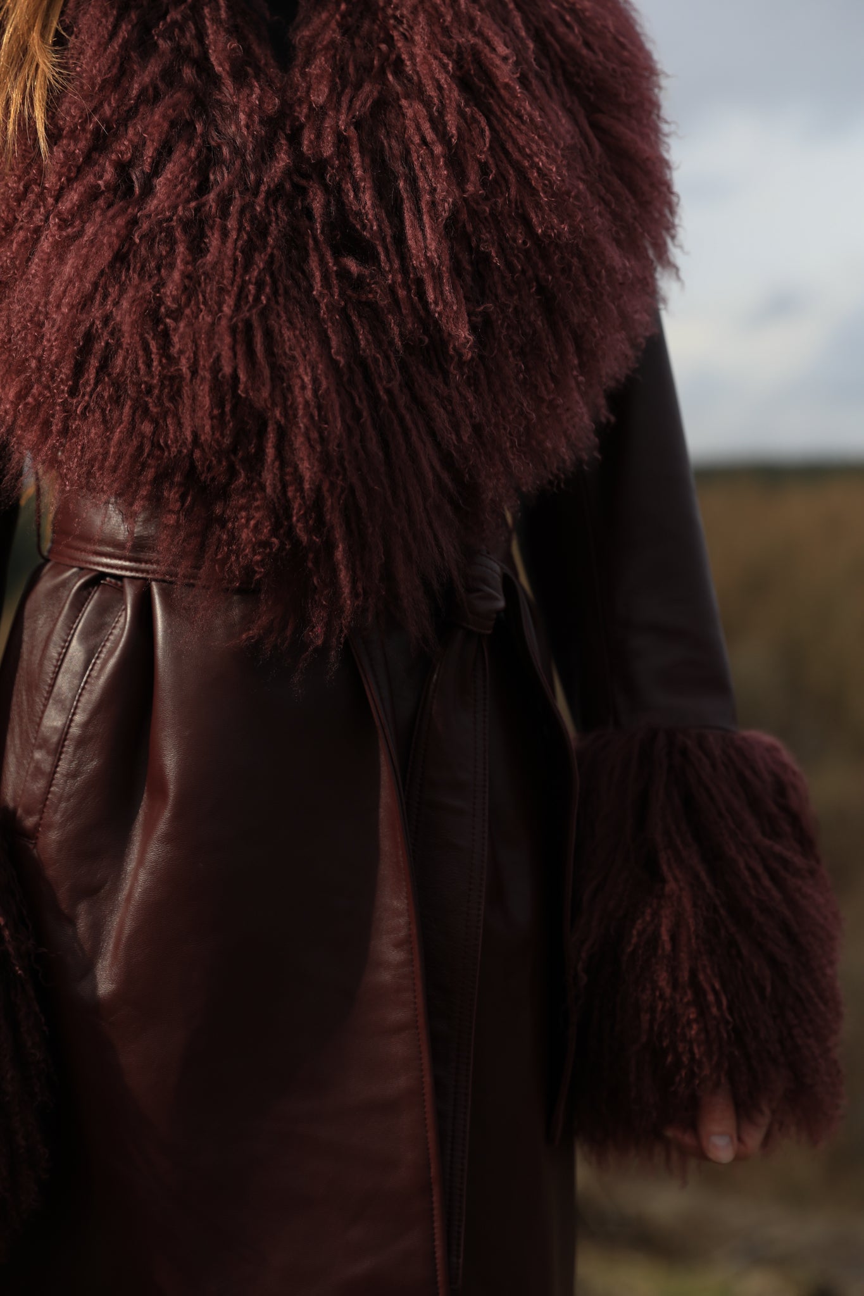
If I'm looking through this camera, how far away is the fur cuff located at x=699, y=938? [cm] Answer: 94.5 cm.
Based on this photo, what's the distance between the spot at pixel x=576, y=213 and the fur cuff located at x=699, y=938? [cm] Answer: 44.6 cm.
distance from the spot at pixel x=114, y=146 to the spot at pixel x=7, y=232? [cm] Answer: 7.7 cm.
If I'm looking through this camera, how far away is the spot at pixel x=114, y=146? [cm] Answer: 81.5 cm.
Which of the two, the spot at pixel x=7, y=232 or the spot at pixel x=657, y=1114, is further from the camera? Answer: The spot at pixel x=657, y=1114.
